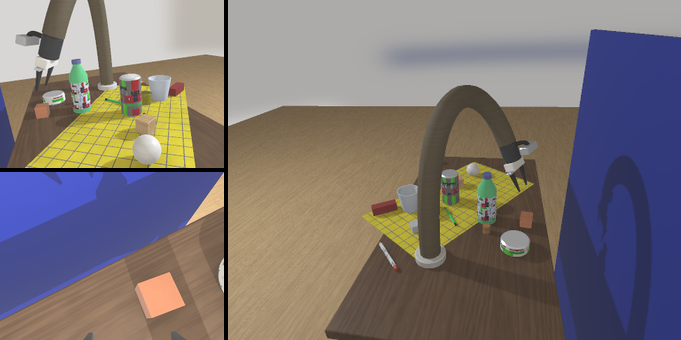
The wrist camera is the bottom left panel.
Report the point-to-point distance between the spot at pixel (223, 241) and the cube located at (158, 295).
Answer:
~13.3 cm
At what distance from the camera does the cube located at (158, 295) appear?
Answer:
~19.6 cm
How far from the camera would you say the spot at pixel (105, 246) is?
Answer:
~65.9 cm
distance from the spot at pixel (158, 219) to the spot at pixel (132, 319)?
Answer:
~51.8 cm
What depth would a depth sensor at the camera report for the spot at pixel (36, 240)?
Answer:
~42.4 cm
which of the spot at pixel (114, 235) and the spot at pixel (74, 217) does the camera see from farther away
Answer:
The spot at pixel (114, 235)
